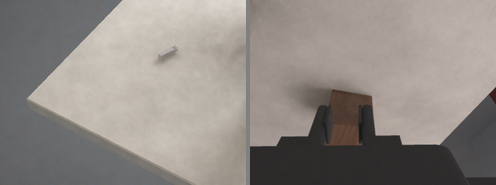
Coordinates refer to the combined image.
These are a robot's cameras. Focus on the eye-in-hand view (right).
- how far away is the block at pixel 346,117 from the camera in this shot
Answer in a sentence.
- The block at pixel 346,117 is at a depth of 188mm.
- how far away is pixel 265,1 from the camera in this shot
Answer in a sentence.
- Pixel 265,1 is at a depth of 141mm.
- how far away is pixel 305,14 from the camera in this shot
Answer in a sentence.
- Pixel 305,14 is at a depth of 150mm.
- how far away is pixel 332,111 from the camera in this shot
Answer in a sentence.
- Pixel 332,111 is at a depth of 188mm.
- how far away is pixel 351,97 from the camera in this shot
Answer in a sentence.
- Pixel 351,97 is at a depth of 209mm.
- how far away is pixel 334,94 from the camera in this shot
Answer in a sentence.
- Pixel 334,94 is at a depth of 205mm.
